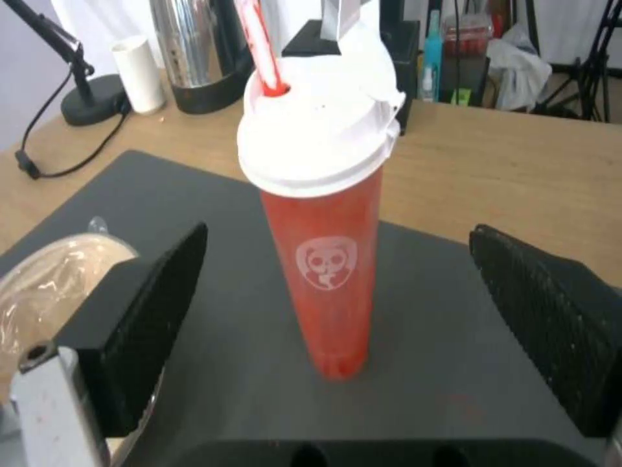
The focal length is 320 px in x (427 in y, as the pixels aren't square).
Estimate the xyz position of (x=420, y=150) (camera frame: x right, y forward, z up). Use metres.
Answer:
(0.160, 0.465, 0.088)

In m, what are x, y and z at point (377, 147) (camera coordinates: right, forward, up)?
(0.031, 0.149, 0.029)

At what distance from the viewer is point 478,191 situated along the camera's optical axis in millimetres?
401

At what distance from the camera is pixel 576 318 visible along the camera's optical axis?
7.1 cm

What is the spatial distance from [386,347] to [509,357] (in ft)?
0.342

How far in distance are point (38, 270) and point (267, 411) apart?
24.6 centimetres

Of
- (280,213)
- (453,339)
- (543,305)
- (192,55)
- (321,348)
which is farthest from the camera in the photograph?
(192,55)

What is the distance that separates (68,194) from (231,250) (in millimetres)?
318

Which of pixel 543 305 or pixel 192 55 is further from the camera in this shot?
pixel 192 55

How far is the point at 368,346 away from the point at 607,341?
0.232 metres

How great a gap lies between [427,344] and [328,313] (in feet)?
0.414

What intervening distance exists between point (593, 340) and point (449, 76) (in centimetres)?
99.4

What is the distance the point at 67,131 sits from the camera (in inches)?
25.01

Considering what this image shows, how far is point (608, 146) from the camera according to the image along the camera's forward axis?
0.424 m

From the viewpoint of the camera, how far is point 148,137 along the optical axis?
0.581 meters

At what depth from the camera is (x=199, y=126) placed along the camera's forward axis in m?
0.586

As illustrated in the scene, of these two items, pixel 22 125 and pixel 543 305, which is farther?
pixel 22 125

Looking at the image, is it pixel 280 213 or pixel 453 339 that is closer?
pixel 280 213

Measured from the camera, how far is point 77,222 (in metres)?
0.450

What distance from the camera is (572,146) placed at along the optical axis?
433 mm

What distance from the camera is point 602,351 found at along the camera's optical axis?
6.5 cm

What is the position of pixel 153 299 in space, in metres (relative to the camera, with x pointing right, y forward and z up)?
(-0.043, 0.085, -0.014)

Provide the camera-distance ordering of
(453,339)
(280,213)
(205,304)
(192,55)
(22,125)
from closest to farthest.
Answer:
1. (280,213)
2. (453,339)
3. (205,304)
4. (192,55)
5. (22,125)
